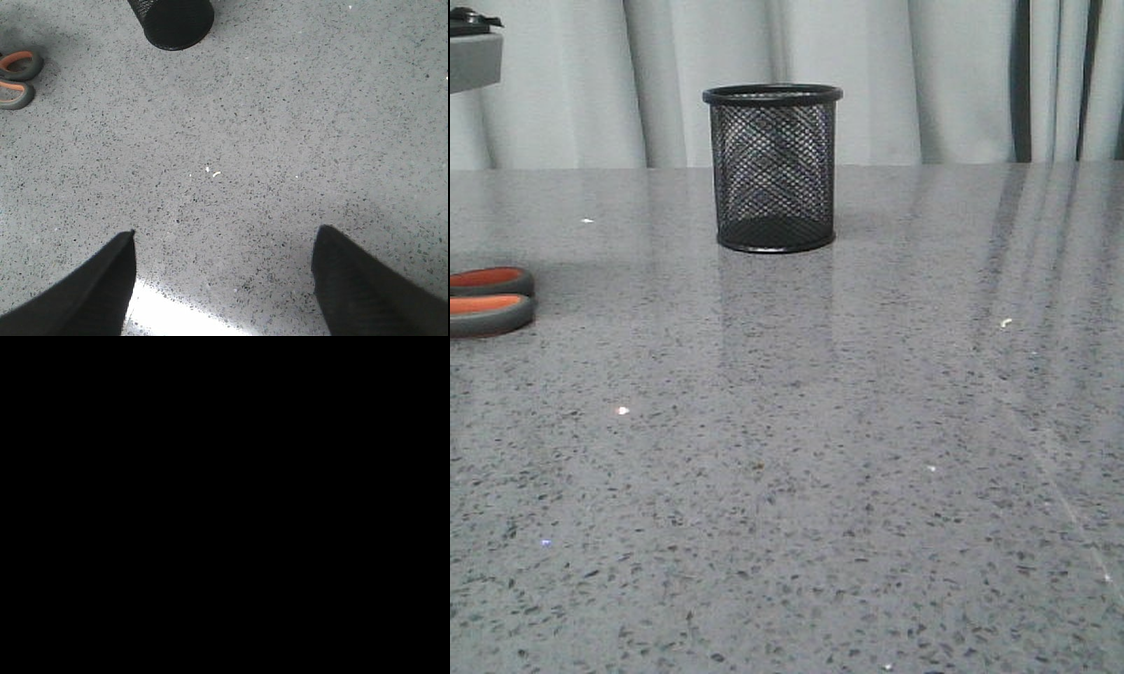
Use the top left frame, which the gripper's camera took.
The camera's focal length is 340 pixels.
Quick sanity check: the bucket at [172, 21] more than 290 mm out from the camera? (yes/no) Yes
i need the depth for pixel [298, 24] 369 mm
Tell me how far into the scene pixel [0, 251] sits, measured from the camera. 333 mm
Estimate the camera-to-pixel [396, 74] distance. 331 mm
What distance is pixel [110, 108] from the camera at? 371 mm
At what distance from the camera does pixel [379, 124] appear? 317 mm
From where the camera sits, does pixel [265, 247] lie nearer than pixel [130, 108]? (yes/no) Yes
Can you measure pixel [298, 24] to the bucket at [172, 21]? 136 mm
